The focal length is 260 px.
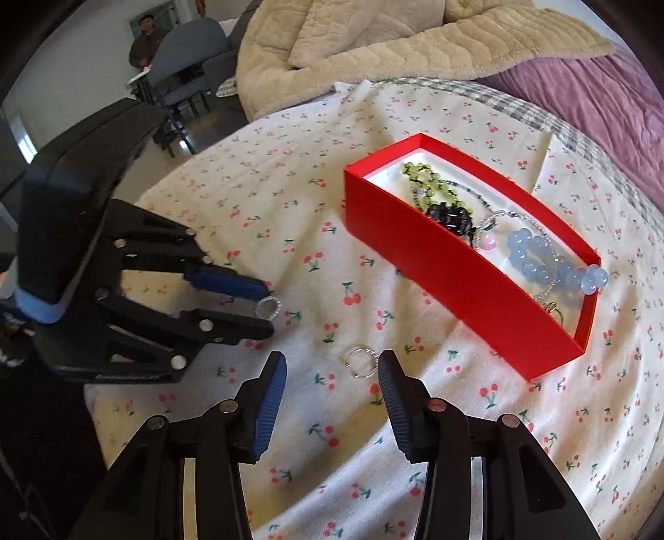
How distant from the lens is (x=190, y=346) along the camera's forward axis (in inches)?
4.42

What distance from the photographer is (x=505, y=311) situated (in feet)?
0.378

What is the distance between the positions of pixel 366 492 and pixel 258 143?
0.446m

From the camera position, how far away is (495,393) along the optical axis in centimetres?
12.4

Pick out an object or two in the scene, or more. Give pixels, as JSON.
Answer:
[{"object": "silver ring", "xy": [360, 362]}]

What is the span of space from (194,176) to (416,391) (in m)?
0.406

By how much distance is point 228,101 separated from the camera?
0.784 m

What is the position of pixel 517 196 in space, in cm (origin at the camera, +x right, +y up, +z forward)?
(13.7, 7.1, 14.4)

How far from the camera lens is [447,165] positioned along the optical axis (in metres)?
0.172

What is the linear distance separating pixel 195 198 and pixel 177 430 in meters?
0.312

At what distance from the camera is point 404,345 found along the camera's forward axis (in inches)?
5.89

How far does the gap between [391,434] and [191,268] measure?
0.516 feet

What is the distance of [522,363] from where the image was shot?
0.400 ft

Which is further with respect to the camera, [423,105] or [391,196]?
[423,105]

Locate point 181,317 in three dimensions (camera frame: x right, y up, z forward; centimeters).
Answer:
(-8.2, -1.4, 12.1)

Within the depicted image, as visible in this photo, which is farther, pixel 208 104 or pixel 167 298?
pixel 208 104

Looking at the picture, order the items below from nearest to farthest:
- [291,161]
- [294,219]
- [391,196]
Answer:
[391,196], [294,219], [291,161]

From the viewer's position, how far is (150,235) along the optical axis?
0.430 ft
